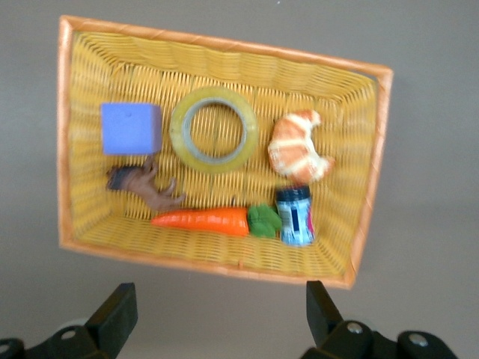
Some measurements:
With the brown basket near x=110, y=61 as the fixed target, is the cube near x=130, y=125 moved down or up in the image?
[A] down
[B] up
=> B
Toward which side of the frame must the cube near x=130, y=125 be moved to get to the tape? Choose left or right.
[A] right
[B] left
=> A
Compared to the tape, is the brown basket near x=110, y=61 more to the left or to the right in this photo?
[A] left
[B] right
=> A
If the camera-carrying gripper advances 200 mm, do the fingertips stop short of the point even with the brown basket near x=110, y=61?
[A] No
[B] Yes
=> B
